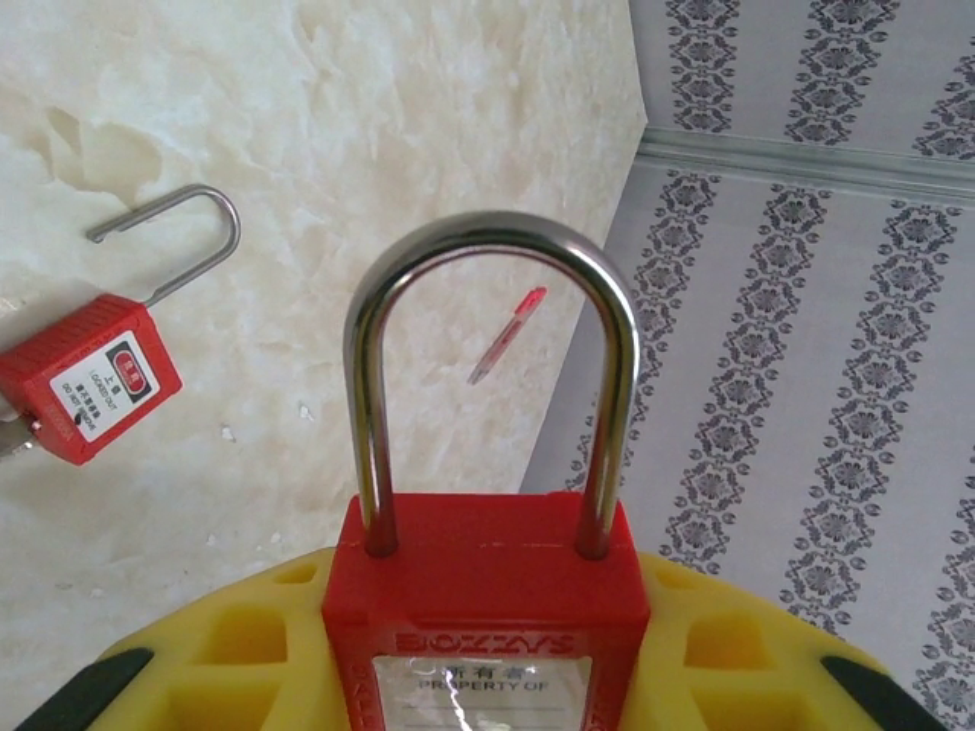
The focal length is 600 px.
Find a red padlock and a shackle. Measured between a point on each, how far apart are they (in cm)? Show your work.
Red padlock: pixel (498, 617), depth ~ 6.9 cm
Shackle: pixel (495, 232), depth ~ 6.0 cm
Offset across the image ~ 4.3 cm
Depth offset = 6.9 - 6.0 = 0.9 cm
Straight-line distance = sqrt(offset across the image**2 + depth offset**2) = sqrt(4.3**2 + 0.9**2) = 4.4 cm
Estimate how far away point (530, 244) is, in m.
0.060
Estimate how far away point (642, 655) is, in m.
0.064
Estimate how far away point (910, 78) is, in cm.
58.7
